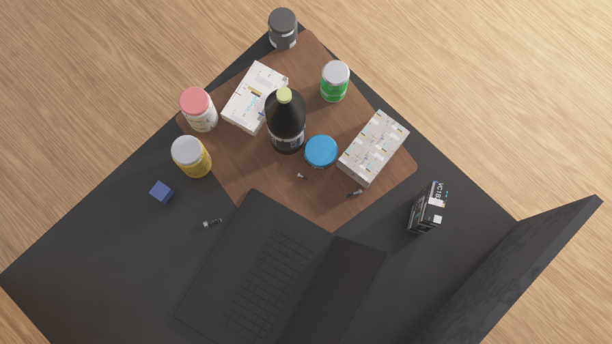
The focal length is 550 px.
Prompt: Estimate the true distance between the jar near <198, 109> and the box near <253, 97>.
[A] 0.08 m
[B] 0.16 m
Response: B

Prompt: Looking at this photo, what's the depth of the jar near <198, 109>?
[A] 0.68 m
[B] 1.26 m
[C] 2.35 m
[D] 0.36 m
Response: B

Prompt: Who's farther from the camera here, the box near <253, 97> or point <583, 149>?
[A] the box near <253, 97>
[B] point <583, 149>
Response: B

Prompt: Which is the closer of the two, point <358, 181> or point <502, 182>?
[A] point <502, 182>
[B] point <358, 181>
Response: B

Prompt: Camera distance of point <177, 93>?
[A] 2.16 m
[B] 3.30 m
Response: A

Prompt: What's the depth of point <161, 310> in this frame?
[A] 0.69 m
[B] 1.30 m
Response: B

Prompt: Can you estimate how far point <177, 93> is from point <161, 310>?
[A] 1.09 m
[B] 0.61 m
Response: A

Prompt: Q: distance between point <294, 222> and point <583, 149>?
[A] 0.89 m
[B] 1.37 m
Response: B

